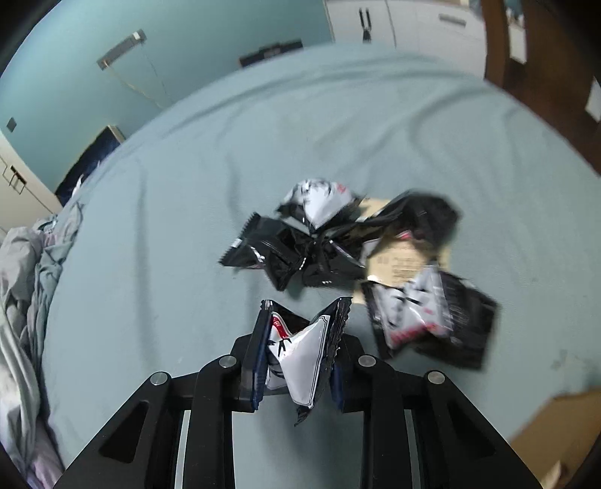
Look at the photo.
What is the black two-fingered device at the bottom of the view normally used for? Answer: Grasping and holding objects
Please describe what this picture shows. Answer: A black two-fingered gripper holds a small black, white and red packet above a surface covered in light blue-grey fabric, with several similar packets lying beyond it.
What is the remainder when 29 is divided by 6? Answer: Five
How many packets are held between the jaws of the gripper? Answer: One packet
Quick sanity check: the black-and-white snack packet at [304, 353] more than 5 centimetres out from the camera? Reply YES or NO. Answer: YES.
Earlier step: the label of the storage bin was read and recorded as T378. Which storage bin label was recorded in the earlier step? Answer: The recorded storage bin label was T378.
